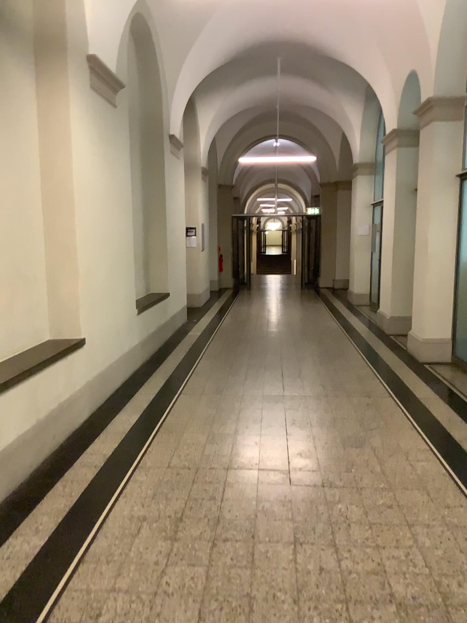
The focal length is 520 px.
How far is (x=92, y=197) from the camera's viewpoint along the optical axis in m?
4.49

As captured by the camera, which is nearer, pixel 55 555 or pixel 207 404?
pixel 55 555

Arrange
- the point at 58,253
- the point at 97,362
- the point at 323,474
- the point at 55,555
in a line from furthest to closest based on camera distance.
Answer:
the point at 97,362 → the point at 58,253 → the point at 323,474 → the point at 55,555

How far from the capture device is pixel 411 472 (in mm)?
3307

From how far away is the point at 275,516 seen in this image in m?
2.79

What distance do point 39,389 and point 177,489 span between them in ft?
3.82

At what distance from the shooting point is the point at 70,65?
4148mm

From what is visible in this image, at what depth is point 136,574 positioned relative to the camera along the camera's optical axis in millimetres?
2320

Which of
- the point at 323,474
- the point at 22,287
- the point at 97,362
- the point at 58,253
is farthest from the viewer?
the point at 97,362

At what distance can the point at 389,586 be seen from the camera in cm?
223

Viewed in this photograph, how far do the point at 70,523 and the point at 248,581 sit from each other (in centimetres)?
103

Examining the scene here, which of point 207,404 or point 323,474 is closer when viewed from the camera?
point 323,474

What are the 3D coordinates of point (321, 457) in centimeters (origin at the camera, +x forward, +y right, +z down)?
(352, 60, 104)

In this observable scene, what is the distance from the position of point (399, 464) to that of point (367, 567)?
1.16 metres

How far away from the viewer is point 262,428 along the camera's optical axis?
13.3 ft

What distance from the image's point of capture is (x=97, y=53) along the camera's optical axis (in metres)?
4.61

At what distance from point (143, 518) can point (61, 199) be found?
2582 mm

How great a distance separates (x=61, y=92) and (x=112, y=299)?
6.02 ft

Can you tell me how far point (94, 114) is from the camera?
454 centimetres

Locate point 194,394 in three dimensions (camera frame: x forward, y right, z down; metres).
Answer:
(4.92, -0.36, 0.85)

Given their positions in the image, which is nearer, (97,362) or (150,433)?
(150,433)

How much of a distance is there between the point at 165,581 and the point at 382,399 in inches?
117

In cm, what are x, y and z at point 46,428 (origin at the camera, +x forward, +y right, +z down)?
(362, -130, 86)
